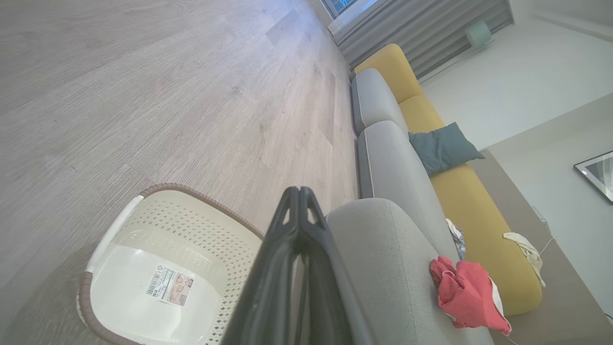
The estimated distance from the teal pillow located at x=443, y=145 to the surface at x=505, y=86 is 1.5 m.
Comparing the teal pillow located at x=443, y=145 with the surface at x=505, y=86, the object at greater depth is the surface at x=505, y=86.
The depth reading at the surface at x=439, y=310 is 0.5 m.
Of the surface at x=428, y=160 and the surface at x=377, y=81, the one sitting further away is the surface at x=377, y=81.
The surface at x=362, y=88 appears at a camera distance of 2.4 m.
